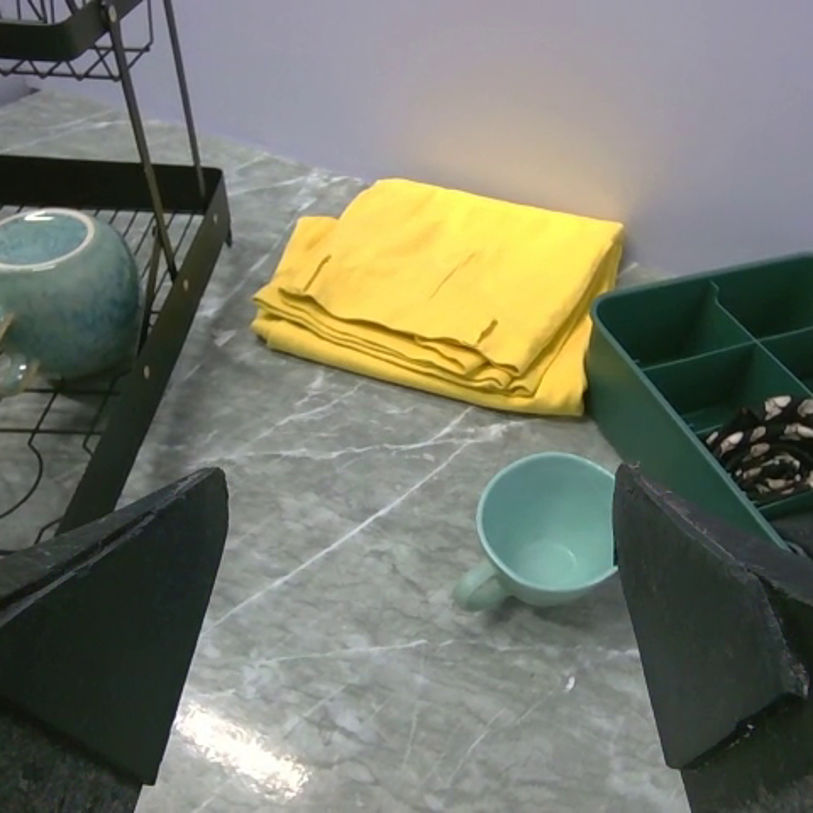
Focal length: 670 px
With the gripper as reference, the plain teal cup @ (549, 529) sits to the right.
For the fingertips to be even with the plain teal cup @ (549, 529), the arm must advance 125 millimetres.
